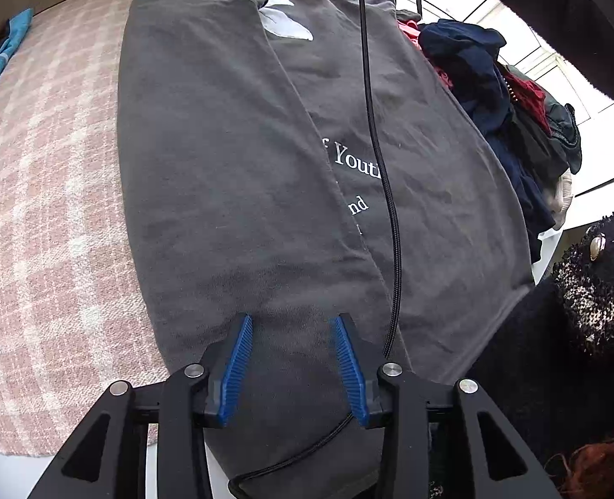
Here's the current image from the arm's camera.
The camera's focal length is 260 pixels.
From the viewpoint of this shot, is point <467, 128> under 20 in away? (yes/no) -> yes
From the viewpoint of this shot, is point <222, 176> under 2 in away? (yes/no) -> no
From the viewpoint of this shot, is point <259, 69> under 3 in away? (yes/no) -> no
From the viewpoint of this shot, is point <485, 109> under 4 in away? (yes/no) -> no
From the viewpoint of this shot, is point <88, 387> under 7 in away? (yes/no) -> yes
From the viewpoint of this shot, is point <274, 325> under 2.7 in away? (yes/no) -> no
